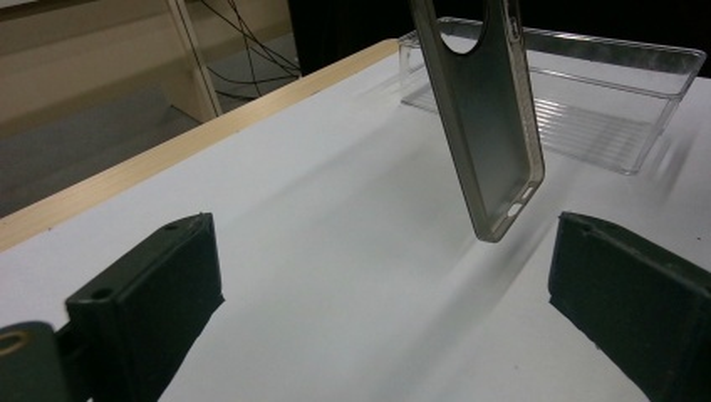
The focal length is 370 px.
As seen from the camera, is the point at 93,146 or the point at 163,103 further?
the point at 163,103

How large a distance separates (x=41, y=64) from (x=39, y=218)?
125.4 centimetres

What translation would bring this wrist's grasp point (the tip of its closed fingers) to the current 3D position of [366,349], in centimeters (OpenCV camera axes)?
(-0.3, 8.1, 10.4)

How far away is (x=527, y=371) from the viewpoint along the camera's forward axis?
0.201 meters

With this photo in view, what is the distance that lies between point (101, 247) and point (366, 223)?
22.0 cm

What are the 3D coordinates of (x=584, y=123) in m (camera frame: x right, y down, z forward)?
(0.233, -0.079, 0.367)

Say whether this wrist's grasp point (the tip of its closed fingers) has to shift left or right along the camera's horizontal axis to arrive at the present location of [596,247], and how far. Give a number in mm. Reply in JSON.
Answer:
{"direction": "right", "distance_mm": 44}

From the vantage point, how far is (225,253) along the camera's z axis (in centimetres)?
28.3

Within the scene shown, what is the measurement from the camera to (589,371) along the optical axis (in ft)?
0.650

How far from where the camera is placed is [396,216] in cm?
29.9

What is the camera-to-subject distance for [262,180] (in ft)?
1.151

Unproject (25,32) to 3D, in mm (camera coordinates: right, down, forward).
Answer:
(-1074, -550, 1182)

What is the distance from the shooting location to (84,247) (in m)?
0.301

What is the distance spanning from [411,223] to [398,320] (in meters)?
0.087

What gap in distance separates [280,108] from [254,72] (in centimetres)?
166.8

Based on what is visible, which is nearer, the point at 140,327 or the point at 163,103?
the point at 140,327

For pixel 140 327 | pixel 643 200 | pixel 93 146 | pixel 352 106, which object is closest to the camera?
pixel 140 327

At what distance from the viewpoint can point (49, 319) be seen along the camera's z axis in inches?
9.84

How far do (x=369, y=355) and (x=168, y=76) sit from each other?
65.47 inches

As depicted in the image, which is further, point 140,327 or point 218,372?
point 218,372

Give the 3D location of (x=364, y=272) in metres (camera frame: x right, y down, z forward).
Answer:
(0.007, 0.051, 0.260)

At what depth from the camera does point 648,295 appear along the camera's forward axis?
0.070 metres

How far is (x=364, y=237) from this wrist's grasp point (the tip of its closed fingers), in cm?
17.3

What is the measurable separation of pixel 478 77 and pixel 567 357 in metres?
0.165

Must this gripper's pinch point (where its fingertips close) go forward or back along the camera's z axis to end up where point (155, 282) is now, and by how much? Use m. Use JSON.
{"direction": "back", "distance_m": 0.046}

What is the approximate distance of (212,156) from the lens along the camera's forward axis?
38.9 centimetres

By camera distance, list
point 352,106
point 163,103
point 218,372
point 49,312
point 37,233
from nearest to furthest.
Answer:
1. point 218,372
2. point 49,312
3. point 37,233
4. point 352,106
5. point 163,103
